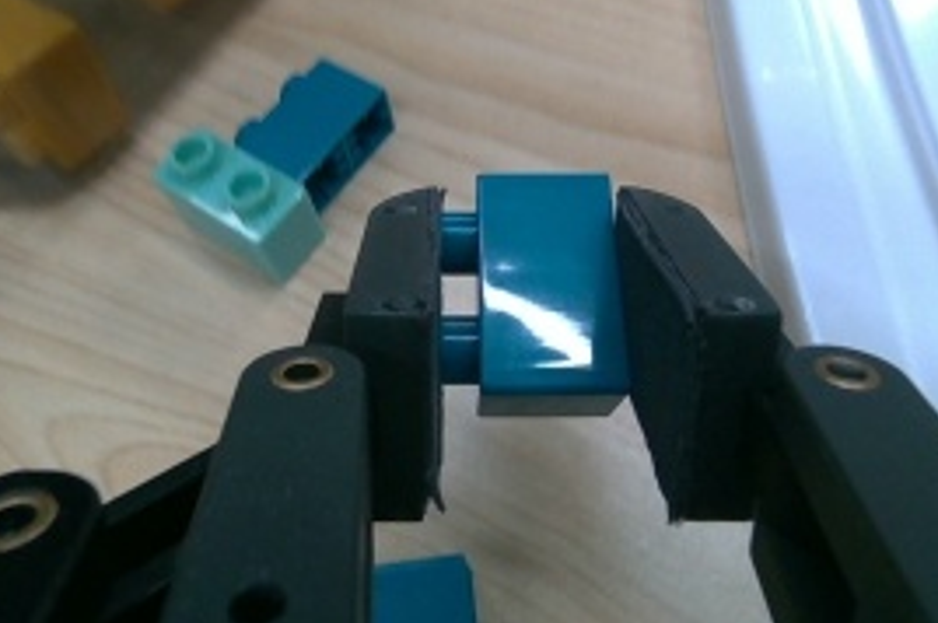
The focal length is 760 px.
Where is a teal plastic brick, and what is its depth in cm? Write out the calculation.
Position in the image: (243, 204)
Endpoints: (165, 155), (313, 249)
Apparent span = √((313 - 165)² + (249 - 155)²) = 175 px
Real span ≈ 3.6 cm
Depth = focal length · real span / apparent span = 760 · 3.6 / 175 = 15.6 cm
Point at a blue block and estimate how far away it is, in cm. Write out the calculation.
Position in the image: (316, 138)
Endpoints: (282, 168), (360, 78)
Apparent span = √((360 - 282)² + (168 - 78)²) = 119 px
Real span ≈ 2.8 cm
Depth = focal length · real span / apparent span = 760 · 2.8 / 119 = 17.9 cm
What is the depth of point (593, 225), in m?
0.099
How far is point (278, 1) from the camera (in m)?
0.212
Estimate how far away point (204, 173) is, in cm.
15.5
